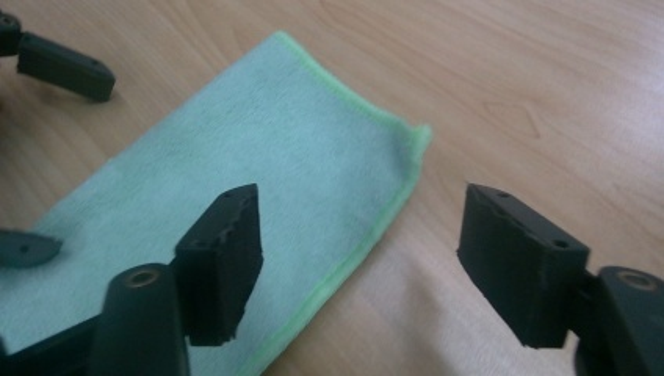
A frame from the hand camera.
Q: Please tell me the depth of the spot at pixel column 494, row 300 as seen from the camera.
(1) 8.5 centimeters
(2) 5.8 centimeters
A: 1
Q: How far away from the viewer does the spot at pixel column 533, row 58 sit?
(1) 34.3 centimeters
(2) 19.0 centimeters
A: 2
Q: Determine the distance from the spot at pixel column 562, row 163 to the spot at pixel column 505, row 118.
(1) 3.4 centimeters
(2) 2.0 centimeters
(3) 5.9 centimeters
(4) 1.2 centimeters
A: 1
Q: How far apart are the spot at pixel column 415, row 320 and the spot at pixel column 373, row 226 in real space, point to point?
(1) 6.4 centimeters
(2) 4.2 centimeters
A: 2
